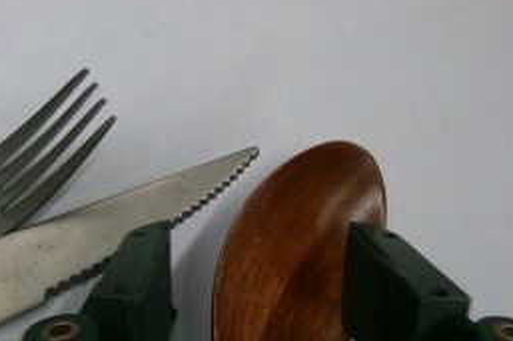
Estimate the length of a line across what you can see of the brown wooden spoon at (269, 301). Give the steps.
Physical span: about 2.7 cm
Edges: (215, 284), (344, 325)
Apparent span = sqrt((344 - 215)^2 + (325 - 284)^2) = 135 px
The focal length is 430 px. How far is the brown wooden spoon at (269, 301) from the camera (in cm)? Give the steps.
Distance = focal length * physical span / apparent span = 430 * 2.7 / 135 = 8.6 cm
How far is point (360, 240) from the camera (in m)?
0.08
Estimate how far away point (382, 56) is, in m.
0.15
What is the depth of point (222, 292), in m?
0.08
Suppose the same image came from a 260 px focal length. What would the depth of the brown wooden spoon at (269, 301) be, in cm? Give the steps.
Distance = focal length * physical span / apparent span = 260 * 2.7 / 135 = 5.2 cm
